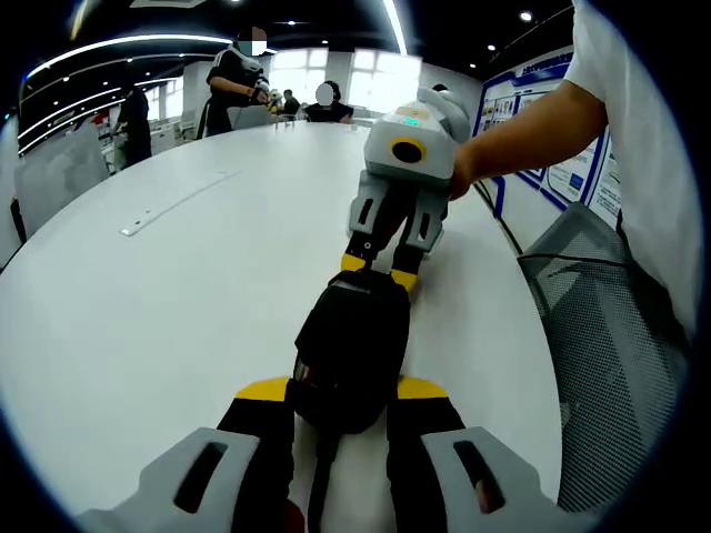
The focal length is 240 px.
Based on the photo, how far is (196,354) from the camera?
0.144 m

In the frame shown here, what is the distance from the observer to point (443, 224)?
0.373 metres

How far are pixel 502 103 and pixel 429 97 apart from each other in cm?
445.7

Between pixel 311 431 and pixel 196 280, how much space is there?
7.06 inches

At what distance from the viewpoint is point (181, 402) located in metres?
0.112

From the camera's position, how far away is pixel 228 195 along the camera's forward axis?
356 millimetres

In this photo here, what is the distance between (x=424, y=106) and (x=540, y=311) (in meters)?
0.315

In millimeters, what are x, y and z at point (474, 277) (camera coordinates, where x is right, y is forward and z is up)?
(160, 272, -9)

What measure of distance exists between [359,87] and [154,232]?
227.40 inches

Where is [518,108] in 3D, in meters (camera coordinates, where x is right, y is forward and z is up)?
(2.445, 2.115, 2.361)

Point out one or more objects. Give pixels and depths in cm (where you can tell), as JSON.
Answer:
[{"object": "grey mesh chair", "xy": [600, 365]}, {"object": "tape measure", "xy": [350, 345], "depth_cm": 8.8}]

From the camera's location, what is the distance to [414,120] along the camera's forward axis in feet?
0.455

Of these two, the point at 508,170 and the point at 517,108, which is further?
the point at 517,108

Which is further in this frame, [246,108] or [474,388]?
[246,108]

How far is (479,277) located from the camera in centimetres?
27.3

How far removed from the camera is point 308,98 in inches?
175.51

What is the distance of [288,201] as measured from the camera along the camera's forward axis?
358mm

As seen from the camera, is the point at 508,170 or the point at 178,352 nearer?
the point at 178,352
